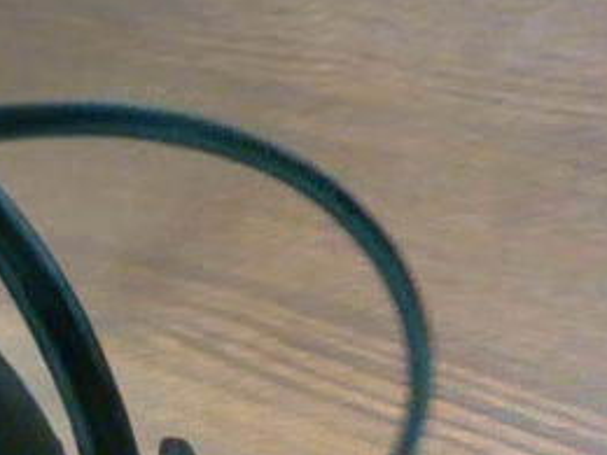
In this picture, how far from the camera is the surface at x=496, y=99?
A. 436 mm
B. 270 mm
A
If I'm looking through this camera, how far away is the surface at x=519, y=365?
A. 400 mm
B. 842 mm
A
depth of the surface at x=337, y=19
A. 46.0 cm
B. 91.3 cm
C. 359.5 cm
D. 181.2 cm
A
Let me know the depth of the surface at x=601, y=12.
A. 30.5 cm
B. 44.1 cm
B
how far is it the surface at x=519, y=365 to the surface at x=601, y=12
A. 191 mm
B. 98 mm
A
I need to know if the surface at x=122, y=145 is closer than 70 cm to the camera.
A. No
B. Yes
B
